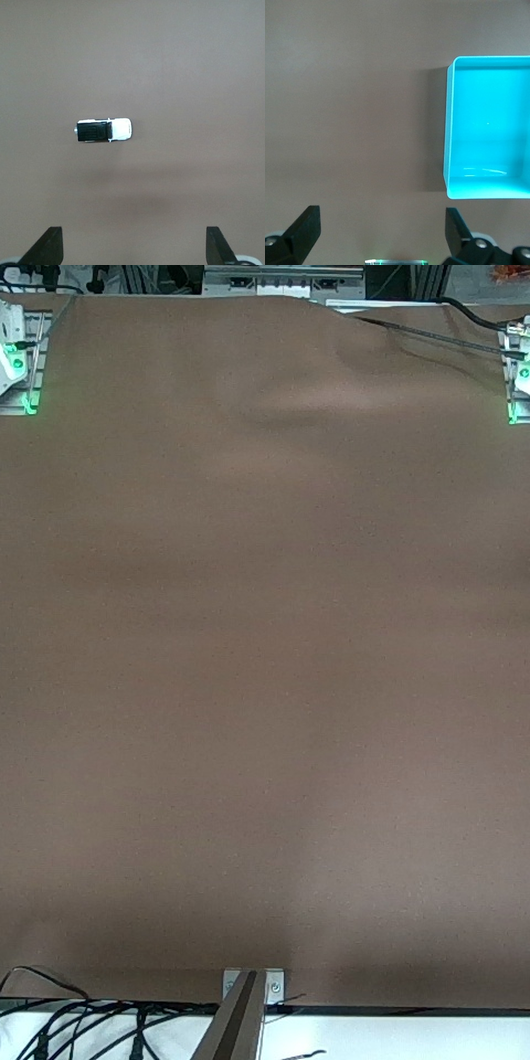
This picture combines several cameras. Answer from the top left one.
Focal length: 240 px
Query: What's the distance from my viewpoint to the jeep located at x=103, y=129?
a: 46.4 in b: 22.5 in c: 11.0 in d: 5.3 in
Result: b
Query: what depth is the spot at x=19, y=116 at
a: 40.4 in b: 25.0 in
Result: b
Query: I want to know how far the spot at x=42, y=102 is from the camera.
a: 24.7 in b: 35.5 in c: 17.1 in
Result: a
Query: Can you tell how far the spot at x=257, y=157 is from the camera?
a: 8.7 in b: 14.2 in c: 23.2 in
Result: c
Query: Please determine how far apart the jeep located at x=103, y=129 and the spot at x=257, y=157 are.
a: 10.4 in b: 15.3 in
Result: b
Query: Tell me how far into the scene the spot at x=17, y=139 sits, measured from the camera.
a: 25.2 in b: 51.6 in c: 12.3 in d: 6.0 in
Result: a
